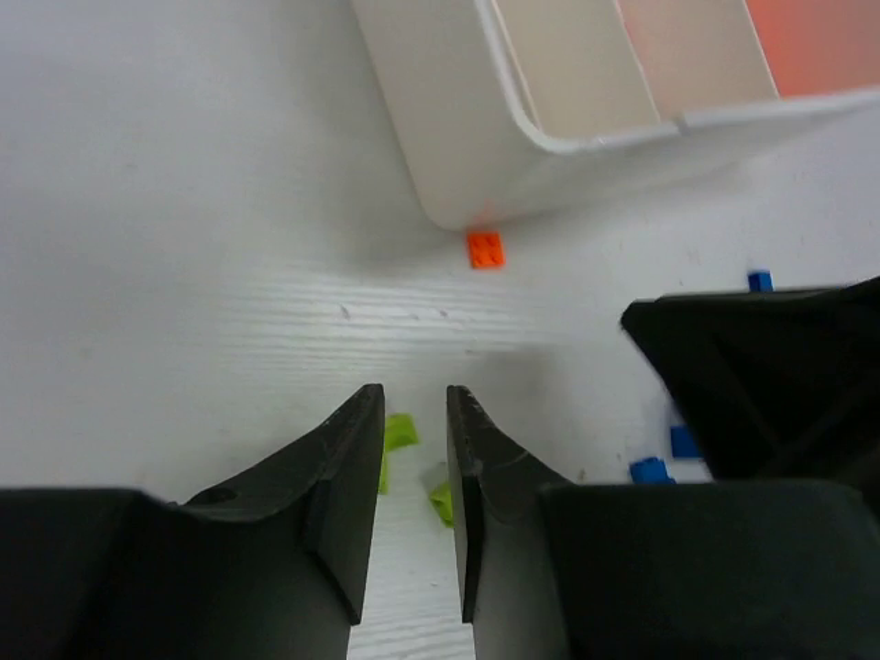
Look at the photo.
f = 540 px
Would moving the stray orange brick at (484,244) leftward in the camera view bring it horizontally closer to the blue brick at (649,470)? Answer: no
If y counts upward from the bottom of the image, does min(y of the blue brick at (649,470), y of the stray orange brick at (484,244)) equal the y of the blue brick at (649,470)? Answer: yes
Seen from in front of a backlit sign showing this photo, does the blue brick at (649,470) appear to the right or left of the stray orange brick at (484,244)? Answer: right
